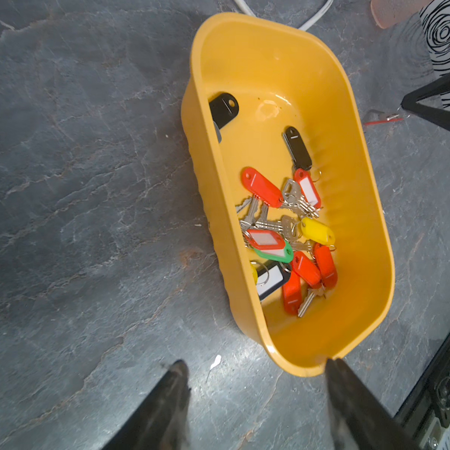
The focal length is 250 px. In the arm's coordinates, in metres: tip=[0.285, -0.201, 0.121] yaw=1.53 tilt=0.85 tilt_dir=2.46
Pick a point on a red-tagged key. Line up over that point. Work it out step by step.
Red-tagged key: pixel (256, 183)
Going straight down, the gripper lands at: (172, 323)
Error right in the image ≈ 0.069 m
Error up in the image ≈ 0.113 m
Image right, in the arm's axes = (cos(yaw), sin(yaw)) = (cos(1.53), sin(1.53)) = (0.041, 0.999)
Image up, in the arm's axes = (-sin(yaw), cos(yaw)) = (-0.999, 0.041)
Move = error right × image right + error up × image up = 0.069 × (0.041, 0.999) + 0.113 × (-0.999, 0.041) = (-0.110, 0.074) m
New position = tip + move = (0.285, -0.201) + (-0.110, 0.074) = (0.175, -0.127) m
Length of the move = √((-0.110)² + 0.074²) = 0.133 m
Lined up already (within 0.02 m)? 0.133 ≥ 0.02, so no
